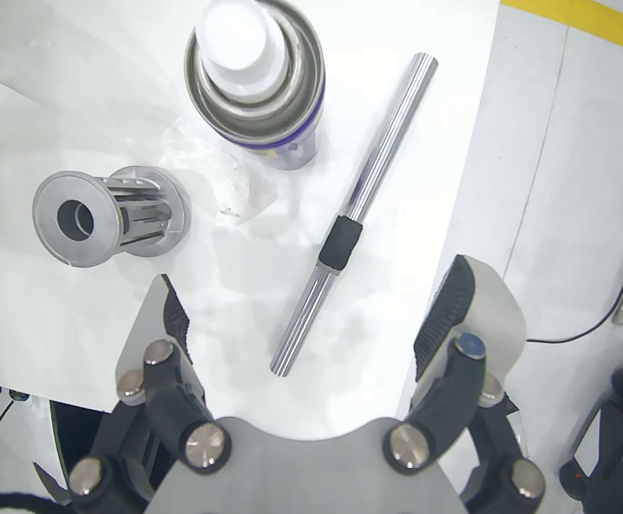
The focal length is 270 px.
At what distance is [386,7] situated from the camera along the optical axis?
0.15 meters

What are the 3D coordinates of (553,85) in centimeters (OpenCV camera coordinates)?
(68.7, -48.5, 69.3)

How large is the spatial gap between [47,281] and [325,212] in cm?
21.9

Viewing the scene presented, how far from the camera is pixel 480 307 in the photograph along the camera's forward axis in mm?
80

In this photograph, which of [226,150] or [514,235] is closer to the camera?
[226,150]

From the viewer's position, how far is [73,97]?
173mm

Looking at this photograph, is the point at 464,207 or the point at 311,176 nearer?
the point at 311,176

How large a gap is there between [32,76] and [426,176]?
27.7 cm

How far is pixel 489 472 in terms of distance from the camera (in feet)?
0.22

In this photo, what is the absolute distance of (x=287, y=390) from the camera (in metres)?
0.22

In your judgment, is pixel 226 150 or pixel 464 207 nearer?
pixel 226 150

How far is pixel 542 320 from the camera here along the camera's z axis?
82.0 cm

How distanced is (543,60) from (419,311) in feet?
3.12

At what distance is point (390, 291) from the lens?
7.94 inches

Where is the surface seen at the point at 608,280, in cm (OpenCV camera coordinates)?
(94.9, 8.0, 79.7)

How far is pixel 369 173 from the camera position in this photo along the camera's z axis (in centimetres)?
17.1
